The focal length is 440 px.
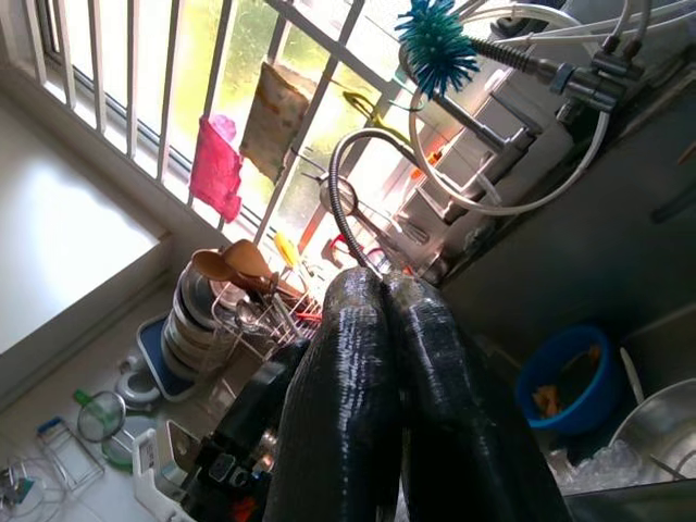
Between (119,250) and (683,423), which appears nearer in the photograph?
(683,423)

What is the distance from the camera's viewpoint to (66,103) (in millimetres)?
1100

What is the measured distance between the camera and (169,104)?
945mm

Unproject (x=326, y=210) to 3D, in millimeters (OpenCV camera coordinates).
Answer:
(-44, -94, 870)

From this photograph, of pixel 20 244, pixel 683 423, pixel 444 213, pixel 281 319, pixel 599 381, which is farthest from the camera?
pixel 20 244

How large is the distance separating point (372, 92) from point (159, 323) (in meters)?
0.902

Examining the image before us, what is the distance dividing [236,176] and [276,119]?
0.188 meters

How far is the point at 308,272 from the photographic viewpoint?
3.239 ft

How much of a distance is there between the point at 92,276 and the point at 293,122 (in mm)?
681

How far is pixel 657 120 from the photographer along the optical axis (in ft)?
1.425

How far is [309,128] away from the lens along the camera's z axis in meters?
0.772

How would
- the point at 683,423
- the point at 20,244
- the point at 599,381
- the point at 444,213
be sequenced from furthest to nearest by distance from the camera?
1. the point at 20,244
2. the point at 444,213
3. the point at 599,381
4. the point at 683,423

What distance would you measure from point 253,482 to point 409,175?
0.638 m

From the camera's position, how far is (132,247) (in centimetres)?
114.2

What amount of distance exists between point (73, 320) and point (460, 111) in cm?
105.3

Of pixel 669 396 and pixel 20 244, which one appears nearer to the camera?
pixel 669 396

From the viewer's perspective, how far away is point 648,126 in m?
0.443

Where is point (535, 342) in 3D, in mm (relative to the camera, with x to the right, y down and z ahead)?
(297, 135, 685)

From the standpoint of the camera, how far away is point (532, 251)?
0.597 meters

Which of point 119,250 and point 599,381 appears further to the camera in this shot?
point 119,250

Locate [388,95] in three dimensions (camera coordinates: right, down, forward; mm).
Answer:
(62, -252, 669)

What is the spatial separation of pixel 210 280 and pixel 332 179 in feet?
1.538

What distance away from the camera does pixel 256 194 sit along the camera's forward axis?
994mm
